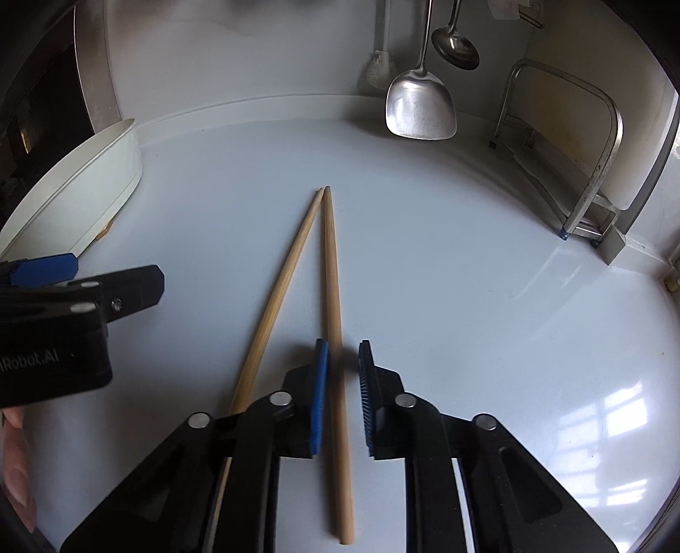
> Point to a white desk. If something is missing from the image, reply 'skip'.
(468, 298)
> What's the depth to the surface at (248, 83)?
0.290 metres
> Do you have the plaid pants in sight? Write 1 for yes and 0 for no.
0
